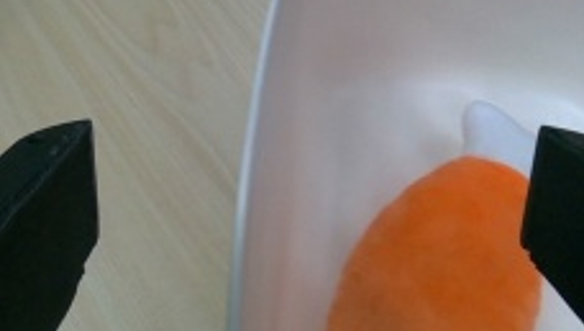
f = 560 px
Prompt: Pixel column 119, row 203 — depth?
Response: 11.4 inches

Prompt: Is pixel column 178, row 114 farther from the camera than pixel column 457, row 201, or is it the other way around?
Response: Pixel column 178, row 114

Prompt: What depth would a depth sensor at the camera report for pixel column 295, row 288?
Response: 10.6 inches

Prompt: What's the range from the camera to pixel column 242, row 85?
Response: 12.6 inches

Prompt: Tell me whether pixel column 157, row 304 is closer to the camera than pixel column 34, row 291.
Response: No

